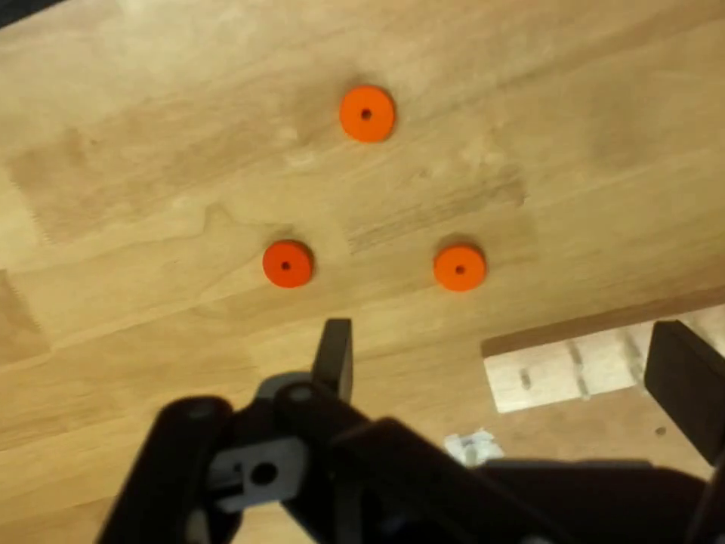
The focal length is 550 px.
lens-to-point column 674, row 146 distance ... 356 mm
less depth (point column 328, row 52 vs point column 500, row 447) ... point column 328, row 52
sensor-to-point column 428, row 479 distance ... 83 mm
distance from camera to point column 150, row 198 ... 412 mm
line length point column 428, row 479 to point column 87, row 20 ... 396 mm
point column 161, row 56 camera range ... 375 mm
